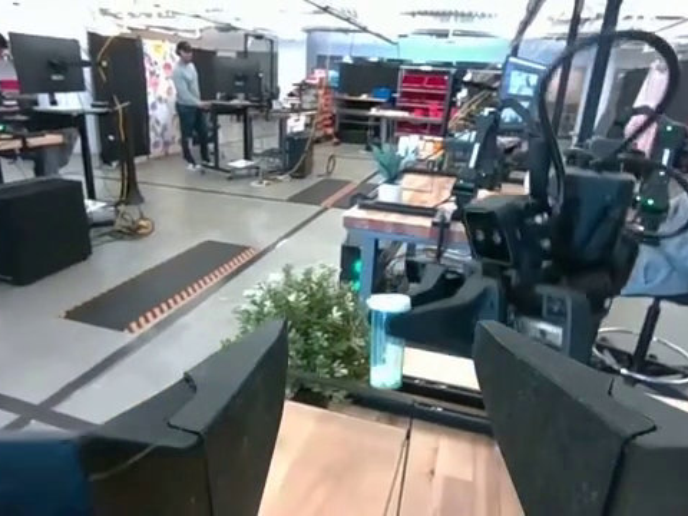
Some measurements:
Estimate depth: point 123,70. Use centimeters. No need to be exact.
around 443 centimeters
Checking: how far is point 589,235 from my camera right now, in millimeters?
around 328 millimeters
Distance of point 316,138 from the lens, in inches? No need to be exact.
around 230 inches
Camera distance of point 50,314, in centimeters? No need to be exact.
around 260 centimeters
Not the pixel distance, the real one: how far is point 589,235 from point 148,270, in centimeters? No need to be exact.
around 327 centimeters
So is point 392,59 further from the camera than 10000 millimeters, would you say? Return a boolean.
false
